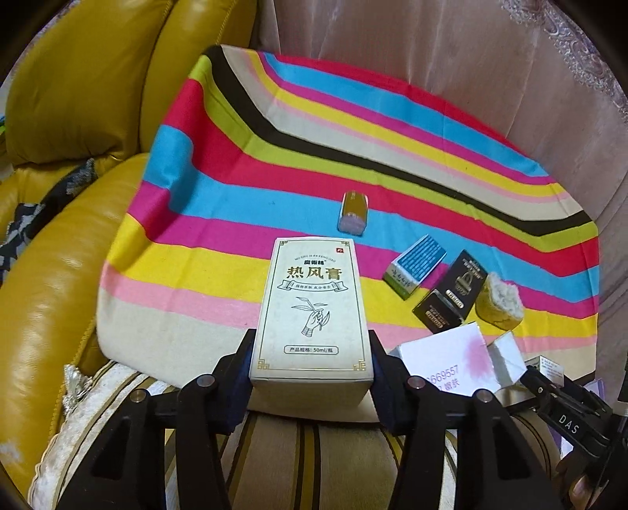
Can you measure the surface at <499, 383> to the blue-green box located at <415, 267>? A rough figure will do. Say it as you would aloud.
five inches
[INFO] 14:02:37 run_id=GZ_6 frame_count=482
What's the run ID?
GZ_6
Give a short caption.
A gripper picks up a box among small packages on a striped cloth.
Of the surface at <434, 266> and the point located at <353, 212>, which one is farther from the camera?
the point located at <353, 212>
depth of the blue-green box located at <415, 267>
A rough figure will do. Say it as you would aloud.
eight inches
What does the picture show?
A black gripper holds a pale box with Chinese writing, with several small boxes on a colourful striped cloth beside a yellow sofa.
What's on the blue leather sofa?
The sofa is yellow, with a dark patterned cloth on it.
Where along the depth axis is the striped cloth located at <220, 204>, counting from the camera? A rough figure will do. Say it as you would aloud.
ten inches
